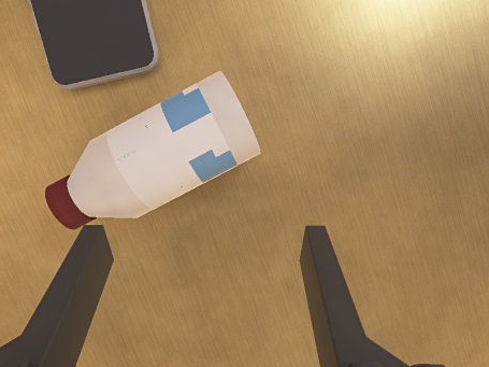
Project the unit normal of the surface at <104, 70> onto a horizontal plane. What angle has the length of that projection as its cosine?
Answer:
89°
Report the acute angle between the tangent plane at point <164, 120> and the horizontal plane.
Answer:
31°
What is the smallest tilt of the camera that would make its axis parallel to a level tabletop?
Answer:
84°
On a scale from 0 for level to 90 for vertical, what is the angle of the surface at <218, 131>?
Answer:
12°
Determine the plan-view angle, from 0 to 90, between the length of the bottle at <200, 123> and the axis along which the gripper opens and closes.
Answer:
27°
